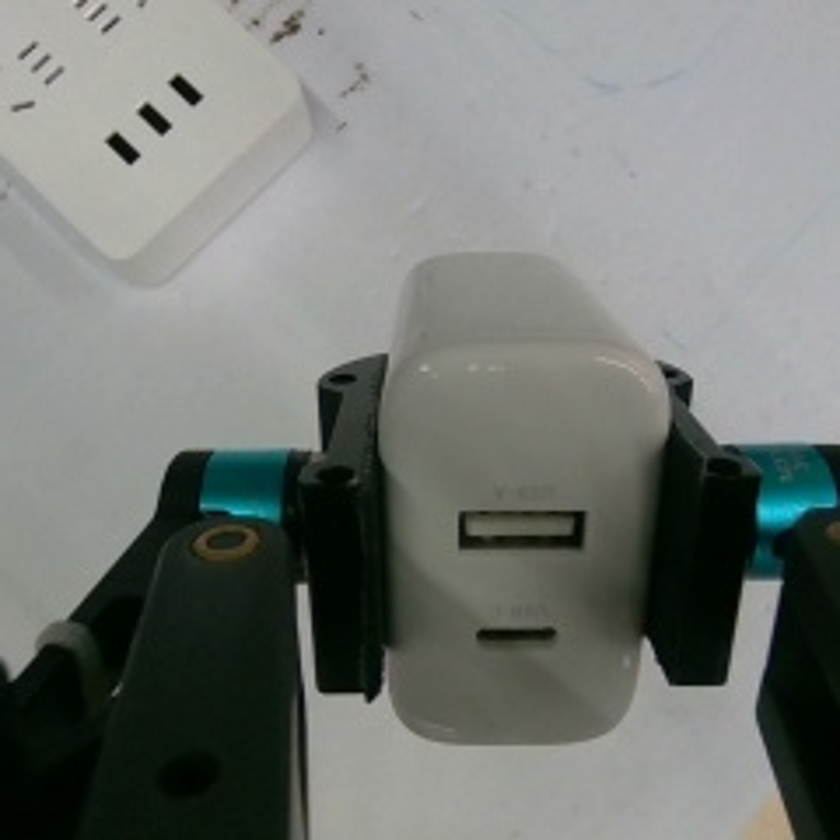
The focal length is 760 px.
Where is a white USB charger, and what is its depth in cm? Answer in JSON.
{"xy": [523, 509], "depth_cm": 8.9}
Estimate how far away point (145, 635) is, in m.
0.06
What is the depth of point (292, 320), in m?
0.27
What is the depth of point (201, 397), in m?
0.26
